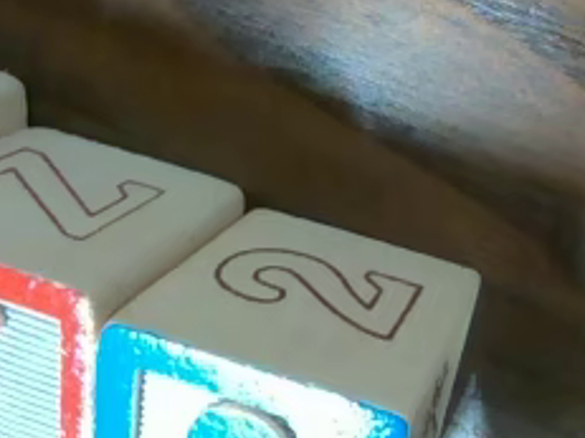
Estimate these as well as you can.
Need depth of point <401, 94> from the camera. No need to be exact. ~9 centimeters
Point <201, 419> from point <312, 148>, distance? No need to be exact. ~3 centimeters
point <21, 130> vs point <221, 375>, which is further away point <21, 130>
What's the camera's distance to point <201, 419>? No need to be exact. ~8 centimeters
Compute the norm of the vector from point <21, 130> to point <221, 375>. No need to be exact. ~5 centimeters
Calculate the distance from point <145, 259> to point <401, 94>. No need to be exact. ~3 centimeters
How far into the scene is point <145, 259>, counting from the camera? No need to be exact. ~8 centimeters
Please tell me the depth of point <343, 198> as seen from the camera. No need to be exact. ~10 centimeters
